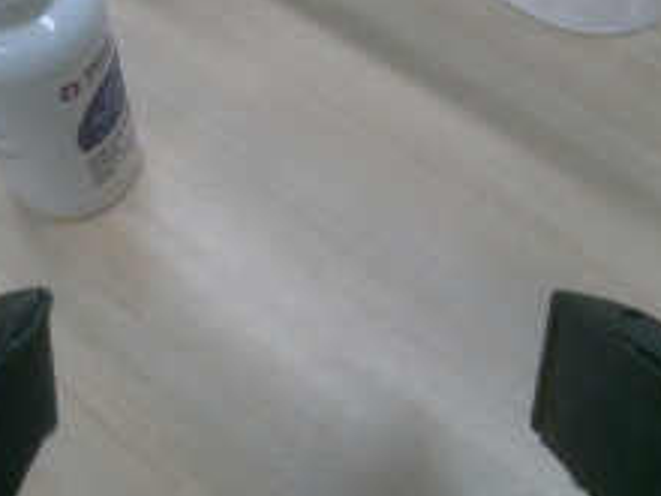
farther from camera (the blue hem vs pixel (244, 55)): no blue hem in this image
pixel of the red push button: red push button not found
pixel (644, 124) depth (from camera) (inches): 6
